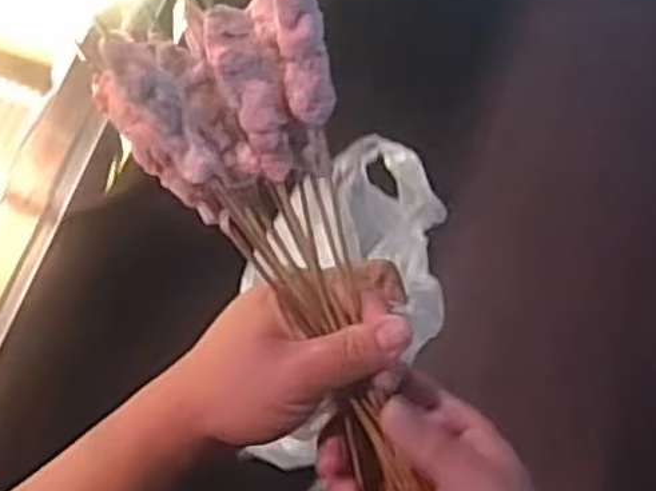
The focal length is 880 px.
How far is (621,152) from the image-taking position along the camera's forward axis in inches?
72.49

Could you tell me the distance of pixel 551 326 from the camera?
6.088 ft

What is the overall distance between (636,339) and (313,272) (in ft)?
5.050

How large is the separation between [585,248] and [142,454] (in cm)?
155.2

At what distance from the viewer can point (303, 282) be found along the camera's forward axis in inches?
16.93

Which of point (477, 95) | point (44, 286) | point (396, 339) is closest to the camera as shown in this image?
point (396, 339)

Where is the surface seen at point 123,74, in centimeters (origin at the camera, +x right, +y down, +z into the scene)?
(-8.2, -6.9, 34.5)

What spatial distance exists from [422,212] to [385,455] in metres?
0.228

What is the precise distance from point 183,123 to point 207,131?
0.020 meters

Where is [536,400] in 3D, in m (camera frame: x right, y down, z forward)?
(0.401, 0.308, 1.851)

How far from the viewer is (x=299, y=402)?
42.4cm

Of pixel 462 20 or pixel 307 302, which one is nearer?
pixel 307 302

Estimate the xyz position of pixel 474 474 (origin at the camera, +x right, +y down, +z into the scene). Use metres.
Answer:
(0.066, 0.107, 0.433)

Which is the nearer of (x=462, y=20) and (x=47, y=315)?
(x=47, y=315)

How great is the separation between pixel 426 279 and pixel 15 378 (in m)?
0.547

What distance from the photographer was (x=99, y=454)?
16.98 inches

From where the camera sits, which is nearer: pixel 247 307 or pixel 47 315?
pixel 247 307

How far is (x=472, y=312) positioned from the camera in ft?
6.198

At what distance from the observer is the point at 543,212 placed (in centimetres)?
186.7

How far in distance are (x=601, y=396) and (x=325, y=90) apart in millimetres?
1585

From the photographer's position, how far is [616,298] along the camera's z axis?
1.860 m

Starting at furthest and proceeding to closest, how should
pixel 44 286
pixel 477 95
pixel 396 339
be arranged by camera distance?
pixel 477 95 > pixel 44 286 > pixel 396 339

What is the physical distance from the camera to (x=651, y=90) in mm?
1905
